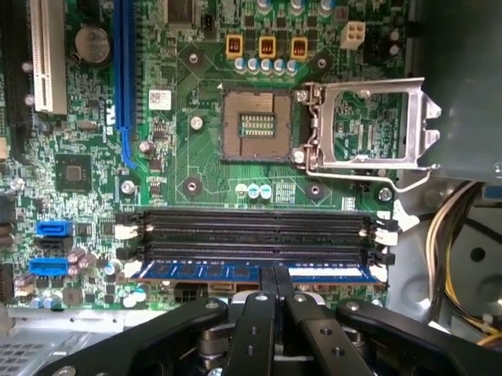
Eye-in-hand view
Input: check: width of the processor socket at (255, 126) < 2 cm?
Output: No
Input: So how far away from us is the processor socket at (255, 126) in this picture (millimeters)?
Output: I'd estimate 184 mm.
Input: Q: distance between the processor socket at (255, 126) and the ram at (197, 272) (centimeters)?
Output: About 9.1 cm apart.
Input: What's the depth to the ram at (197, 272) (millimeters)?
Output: I'd say 176 mm.
